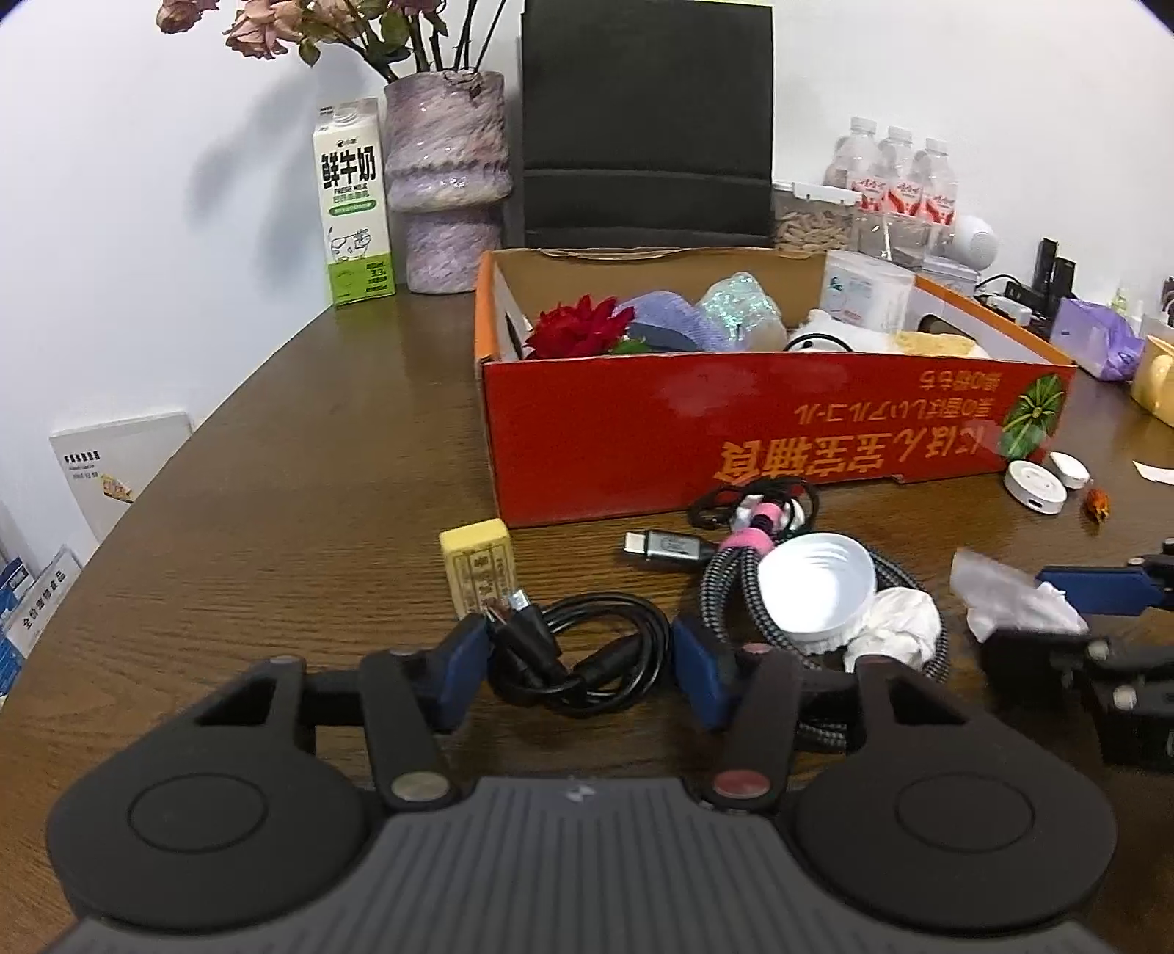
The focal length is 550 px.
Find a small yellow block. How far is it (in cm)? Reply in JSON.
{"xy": [481, 566], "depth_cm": 16.7}
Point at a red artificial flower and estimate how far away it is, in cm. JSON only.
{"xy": [580, 327], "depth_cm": 23.8}
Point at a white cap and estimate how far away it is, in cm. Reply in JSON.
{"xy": [819, 584], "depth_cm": 15.7}
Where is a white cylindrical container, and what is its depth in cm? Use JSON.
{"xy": [866, 290], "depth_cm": 30.2}
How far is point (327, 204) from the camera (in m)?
0.481
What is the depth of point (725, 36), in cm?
39.1
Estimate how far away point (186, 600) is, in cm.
18.4
